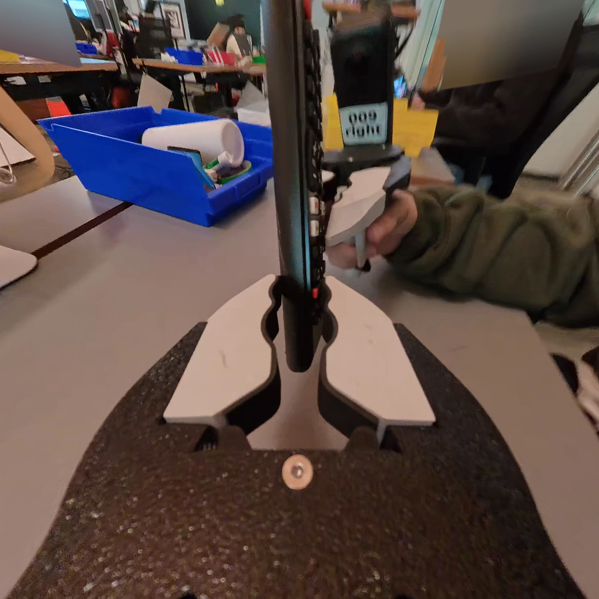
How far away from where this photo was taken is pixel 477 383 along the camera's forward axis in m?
0.226

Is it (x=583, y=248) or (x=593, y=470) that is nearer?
(x=593, y=470)

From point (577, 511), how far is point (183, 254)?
0.425 metres

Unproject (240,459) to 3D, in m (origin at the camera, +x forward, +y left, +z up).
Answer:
(0.051, 0.012, -0.032)

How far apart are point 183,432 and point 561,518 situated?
0.803 ft

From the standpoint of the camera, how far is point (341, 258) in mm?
245

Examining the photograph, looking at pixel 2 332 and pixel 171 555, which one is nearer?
pixel 171 555

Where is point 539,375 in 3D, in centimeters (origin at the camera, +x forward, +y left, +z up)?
(23.6, -22.5, -7.1)

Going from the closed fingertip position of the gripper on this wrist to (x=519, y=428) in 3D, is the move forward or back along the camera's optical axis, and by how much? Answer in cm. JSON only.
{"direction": "forward", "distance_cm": 5.7}

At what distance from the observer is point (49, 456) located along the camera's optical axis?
164mm

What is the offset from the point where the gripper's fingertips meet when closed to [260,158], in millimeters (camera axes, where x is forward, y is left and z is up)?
(334, 74, 256)

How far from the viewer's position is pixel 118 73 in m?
2.785

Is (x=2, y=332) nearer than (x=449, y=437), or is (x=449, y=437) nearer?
(x=449, y=437)

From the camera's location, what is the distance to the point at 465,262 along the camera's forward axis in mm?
280

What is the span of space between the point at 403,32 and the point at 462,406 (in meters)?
3.187

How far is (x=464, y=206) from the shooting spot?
269mm

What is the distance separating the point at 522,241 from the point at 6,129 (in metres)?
0.531

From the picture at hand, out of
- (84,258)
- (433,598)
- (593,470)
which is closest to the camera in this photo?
(433,598)

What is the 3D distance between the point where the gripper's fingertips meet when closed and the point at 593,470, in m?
0.255

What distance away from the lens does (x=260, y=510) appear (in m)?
0.044

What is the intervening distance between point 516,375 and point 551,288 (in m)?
0.117

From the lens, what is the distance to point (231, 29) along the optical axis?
299.0 cm

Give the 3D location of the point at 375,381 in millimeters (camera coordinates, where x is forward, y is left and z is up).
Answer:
(72, -22, -23)

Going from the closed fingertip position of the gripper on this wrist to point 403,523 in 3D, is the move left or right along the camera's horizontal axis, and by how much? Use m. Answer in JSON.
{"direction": "right", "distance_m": 0.018}

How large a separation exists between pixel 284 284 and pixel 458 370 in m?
0.202

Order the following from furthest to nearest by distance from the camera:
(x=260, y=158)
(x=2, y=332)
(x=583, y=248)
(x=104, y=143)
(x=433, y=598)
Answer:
(x=260, y=158) → (x=104, y=143) → (x=583, y=248) → (x=2, y=332) → (x=433, y=598)

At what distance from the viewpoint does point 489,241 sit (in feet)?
0.891
